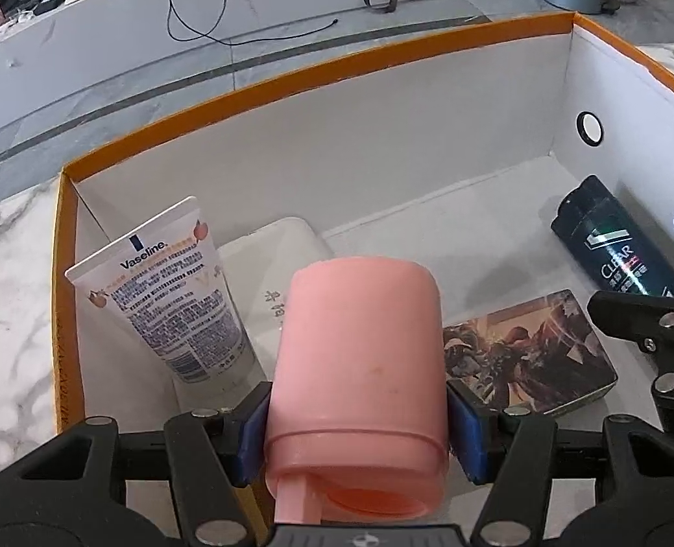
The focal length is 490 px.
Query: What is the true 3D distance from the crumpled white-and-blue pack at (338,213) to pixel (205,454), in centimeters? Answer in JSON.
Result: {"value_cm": null}
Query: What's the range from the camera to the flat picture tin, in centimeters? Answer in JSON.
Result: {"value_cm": 21}
